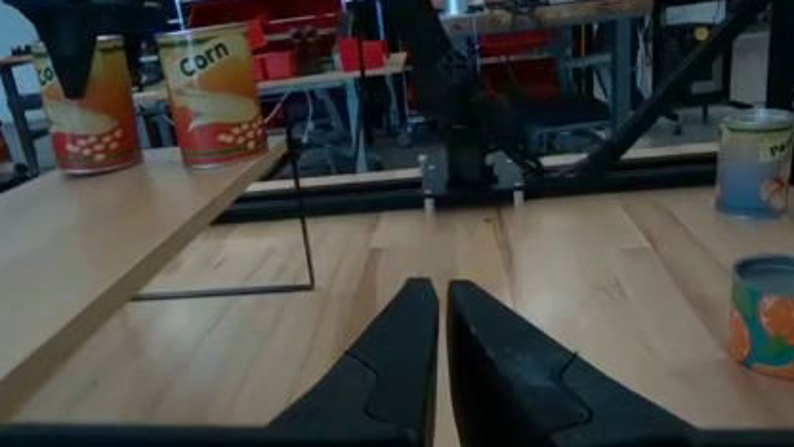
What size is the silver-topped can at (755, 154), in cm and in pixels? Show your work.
Real size ≈ 10.9 cm
Edge pixels: (751, 217), (759, 110)
Apparent size = √((759 − 751)² + (217 − 110)²) = 107 px
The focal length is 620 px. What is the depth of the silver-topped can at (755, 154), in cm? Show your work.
Distance = focal length × real size ÷ apparent size = 620 × 10.9 ÷ 107 = 63.2 cm
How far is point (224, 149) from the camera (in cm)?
46.0
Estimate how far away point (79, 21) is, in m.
0.429
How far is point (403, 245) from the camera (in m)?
0.664
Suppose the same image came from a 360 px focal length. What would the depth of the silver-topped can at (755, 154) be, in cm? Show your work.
Distance = focal length × real size ÷ apparent size = 360 × 10.9 ÷ 107 = 36.7 cm
